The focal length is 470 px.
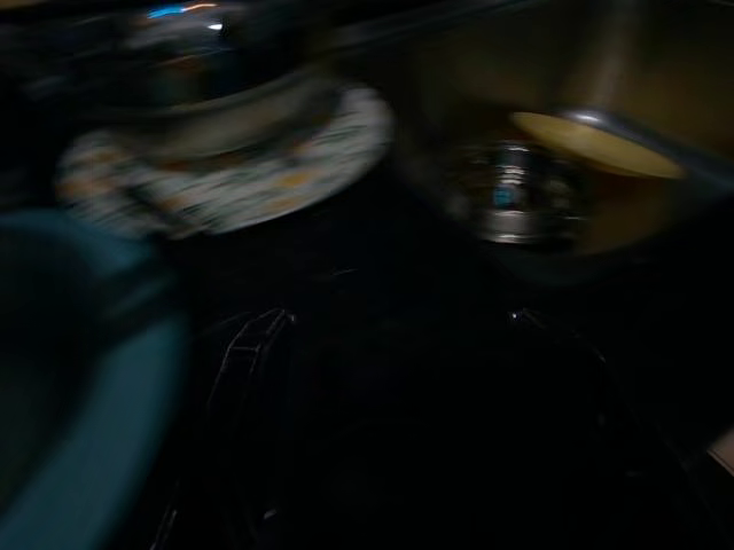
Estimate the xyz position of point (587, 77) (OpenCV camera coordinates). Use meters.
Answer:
(0.309, -0.270, 0.639)

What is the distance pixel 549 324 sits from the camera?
0.335 feet

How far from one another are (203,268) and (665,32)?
2.141 ft

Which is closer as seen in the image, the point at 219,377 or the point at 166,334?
the point at 219,377

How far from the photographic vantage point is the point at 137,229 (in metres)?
0.23

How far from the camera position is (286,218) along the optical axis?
9.25 inches

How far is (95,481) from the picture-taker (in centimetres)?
12.9

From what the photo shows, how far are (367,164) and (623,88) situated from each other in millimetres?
550

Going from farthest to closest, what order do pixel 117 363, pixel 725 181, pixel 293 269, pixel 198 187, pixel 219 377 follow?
pixel 725 181, pixel 198 187, pixel 293 269, pixel 117 363, pixel 219 377

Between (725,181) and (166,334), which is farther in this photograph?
(725,181)

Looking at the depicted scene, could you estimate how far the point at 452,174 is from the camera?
24.09 inches

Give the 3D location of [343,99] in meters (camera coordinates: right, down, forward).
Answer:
(-0.015, -0.118, 0.316)

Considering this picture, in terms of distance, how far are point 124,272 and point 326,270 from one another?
0.08 metres

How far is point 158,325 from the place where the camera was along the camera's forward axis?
0.17m

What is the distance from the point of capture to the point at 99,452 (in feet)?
0.45

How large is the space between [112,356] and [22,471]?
41mm

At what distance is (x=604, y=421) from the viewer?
74 millimetres

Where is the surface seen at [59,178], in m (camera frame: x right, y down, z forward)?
(-0.185, -0.056, 0.279)

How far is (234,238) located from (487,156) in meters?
0.45

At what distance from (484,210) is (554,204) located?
0.309 ft

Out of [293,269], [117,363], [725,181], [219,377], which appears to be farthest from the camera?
[725,181]

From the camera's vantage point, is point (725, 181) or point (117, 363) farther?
point (725, 181)

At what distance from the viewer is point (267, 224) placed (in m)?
0.23
